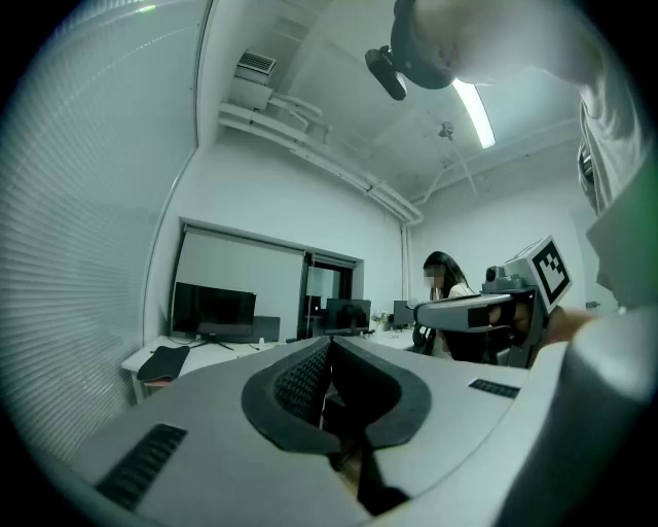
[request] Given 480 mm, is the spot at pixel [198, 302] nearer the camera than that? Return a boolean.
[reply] false
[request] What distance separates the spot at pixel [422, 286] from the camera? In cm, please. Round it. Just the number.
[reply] 279
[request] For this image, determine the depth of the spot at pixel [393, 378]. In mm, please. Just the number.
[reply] 57
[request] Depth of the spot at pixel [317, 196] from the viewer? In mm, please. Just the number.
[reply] 2027
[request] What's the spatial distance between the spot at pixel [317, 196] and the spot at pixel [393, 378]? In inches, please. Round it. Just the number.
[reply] 87
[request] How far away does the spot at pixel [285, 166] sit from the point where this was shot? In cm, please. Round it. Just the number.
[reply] 181
